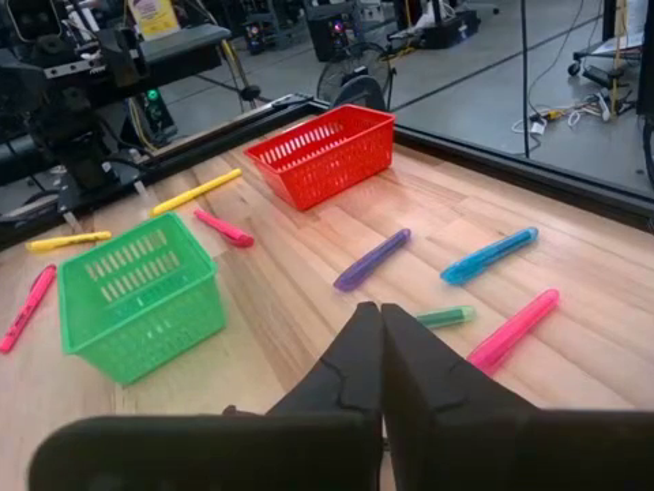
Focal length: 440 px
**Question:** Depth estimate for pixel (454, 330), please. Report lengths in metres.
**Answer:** 0.289 m.

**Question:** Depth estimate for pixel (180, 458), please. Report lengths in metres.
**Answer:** 0.035 m.

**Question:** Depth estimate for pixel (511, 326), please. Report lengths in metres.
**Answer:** 0.270 m.

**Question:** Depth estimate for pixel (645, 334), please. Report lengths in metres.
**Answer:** 0.247 m.

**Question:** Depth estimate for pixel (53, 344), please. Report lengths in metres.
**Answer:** 0.406 m.

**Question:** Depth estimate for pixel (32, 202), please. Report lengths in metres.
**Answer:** 0.742 m.

